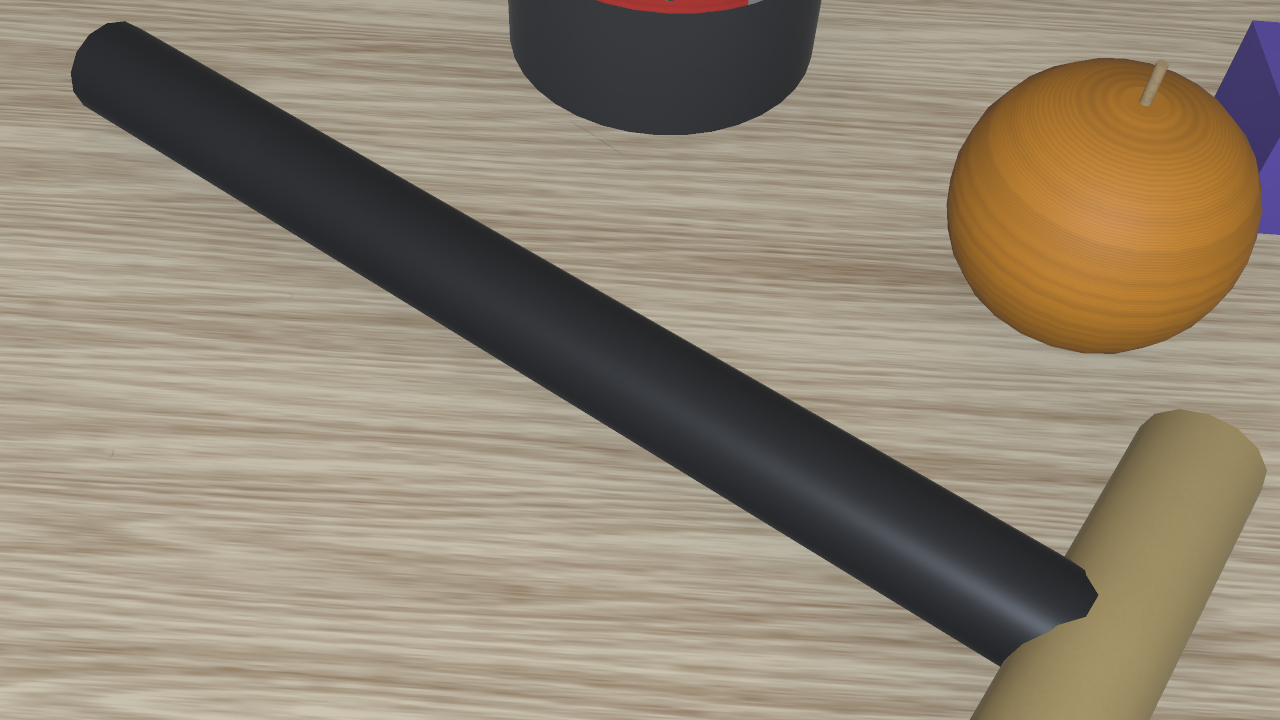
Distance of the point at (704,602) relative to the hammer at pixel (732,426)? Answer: ~37 mm
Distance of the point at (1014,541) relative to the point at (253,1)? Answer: ~266 mm
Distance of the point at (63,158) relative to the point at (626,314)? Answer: ~162 mm
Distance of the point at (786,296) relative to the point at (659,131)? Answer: ~64 mm
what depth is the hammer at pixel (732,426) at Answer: ~264 mm
